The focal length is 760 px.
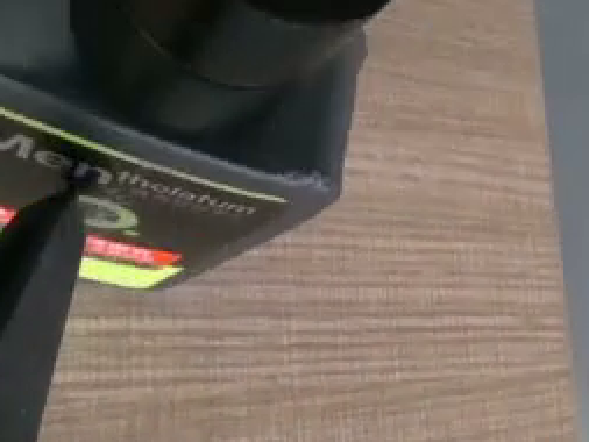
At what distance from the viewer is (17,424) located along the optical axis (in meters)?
0.097

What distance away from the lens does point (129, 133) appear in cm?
12.4

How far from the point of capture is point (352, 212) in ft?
0.868

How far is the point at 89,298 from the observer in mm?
219

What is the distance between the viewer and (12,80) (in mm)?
117
